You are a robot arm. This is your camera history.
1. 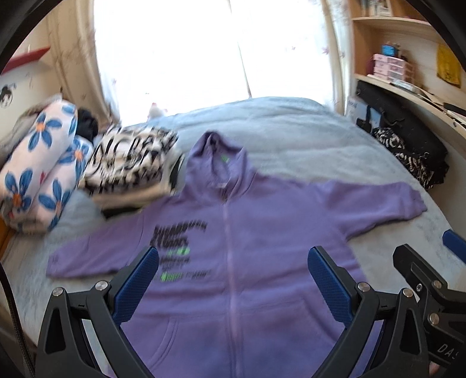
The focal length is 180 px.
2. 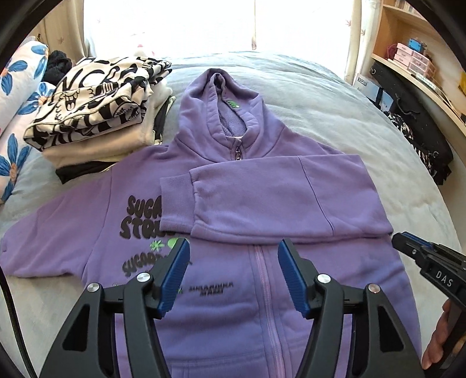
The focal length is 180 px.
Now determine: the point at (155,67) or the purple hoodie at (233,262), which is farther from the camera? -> the point at (155,67)
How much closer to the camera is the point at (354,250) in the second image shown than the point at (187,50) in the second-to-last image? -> 77.4 cm
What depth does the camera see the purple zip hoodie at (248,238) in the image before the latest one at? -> 38.1 cm
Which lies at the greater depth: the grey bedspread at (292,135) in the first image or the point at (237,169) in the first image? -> the grey bedspread at (292,135) in the first image
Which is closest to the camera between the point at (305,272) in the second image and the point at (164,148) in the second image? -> the point at (305,272) in the second image
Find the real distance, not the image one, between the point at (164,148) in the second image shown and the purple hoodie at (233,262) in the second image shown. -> 23.3 cm
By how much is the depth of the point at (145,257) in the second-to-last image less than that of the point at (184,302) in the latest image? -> 7.9 cm
